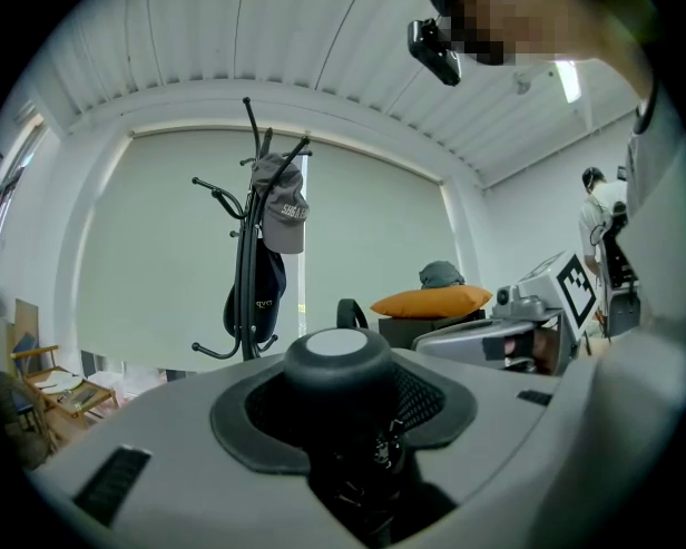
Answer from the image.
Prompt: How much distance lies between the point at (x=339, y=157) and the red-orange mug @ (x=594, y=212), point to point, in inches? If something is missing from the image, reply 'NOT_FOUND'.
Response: NOT_FOUND

